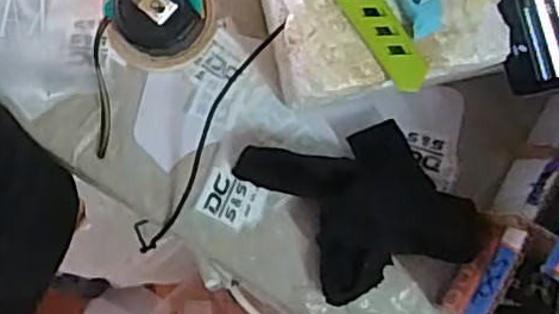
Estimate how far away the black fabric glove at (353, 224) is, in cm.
51.4
